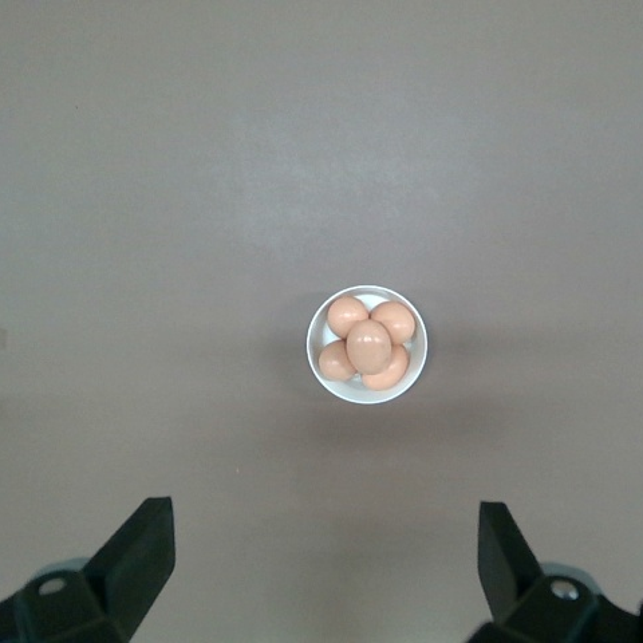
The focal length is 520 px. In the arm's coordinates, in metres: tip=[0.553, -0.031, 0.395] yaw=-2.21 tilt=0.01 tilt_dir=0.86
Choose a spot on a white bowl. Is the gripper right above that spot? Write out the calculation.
White bowl: pixel (371, 295)
Spot straight below the gripper: (354, 345)
Gap right in the picture ≈ 0.018 m
Gap up in the picture ≈ 0.045 m
Picture right, in the arm's axes = (cos(yaw), sin(yaw)) = (cos(-2.21), sin(-2.21)) = (-0.597, -0.803)
Picture up, in the arm's axes = (-sin(yaw), cos(yaw)) = (0.803, -0.597)
Move = gap right × picture right + gap up × picture up = 0.018 × (-0.597, -0.803) + 0.045 × (0.803, -0.597) = (0.025, -0.041) m
New position = tip + move = (0.553, -0.031) + (0.025, -0.041) = (0.578, -0.072) m
Distance to move = √(0.025² + (-0.041)²) = 0.048 m
Lined up (within 0.02 m)? 0.048 ≥ 0.02, so no
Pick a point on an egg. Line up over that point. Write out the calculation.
Egg: pixel (369, 342)
Spot straight below the gripper: (354, 345)
Gap right in the picture ≈ 0.015 m
Gap up in the picture ≈ 0.004 m
Picture right, in the arm's axes = (cos(yaw), sin(yaw)) = (cos(-2.21), sin(-2.21)) = (-0.597, -0.803)
Picture up, in the arm's axes = (-sin(yaw), cos(yaw)) = (0.803, -0.597)
Move = gap right × picture right + gap up × picture up = 0.015 × (-0.597, -0.803) + 0.004 × (0.803, -0.597) = (-0.006, -0.014) m
New position = tip + move = (0.553, -0.031) + (-0.006, -0.014) = (0.547, -0.045) m
Distance to move = √((-0.006)² + (-0.014)²) = 0.015 m
Lined up already (within 0.02 m)? 0.015 < 0.02, so yes
